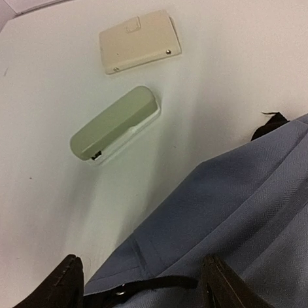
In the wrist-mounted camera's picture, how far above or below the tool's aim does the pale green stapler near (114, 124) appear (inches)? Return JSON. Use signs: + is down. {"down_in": -0.5}
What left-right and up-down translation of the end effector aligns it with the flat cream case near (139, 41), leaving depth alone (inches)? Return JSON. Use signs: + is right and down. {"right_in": -0.3, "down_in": -3.8}
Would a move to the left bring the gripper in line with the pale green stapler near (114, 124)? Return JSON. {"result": true}
